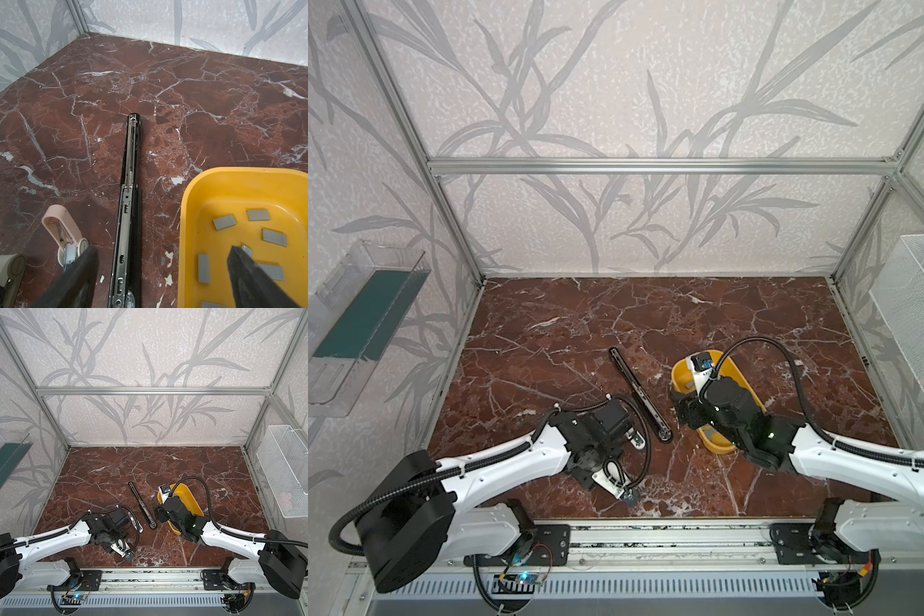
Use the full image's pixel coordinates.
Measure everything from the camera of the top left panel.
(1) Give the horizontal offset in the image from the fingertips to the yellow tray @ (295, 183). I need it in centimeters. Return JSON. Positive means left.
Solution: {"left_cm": -15.7}
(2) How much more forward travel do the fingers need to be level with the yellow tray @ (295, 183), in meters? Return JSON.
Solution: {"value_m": 0.102}
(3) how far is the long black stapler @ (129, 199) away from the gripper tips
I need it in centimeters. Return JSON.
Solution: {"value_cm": 14.9}
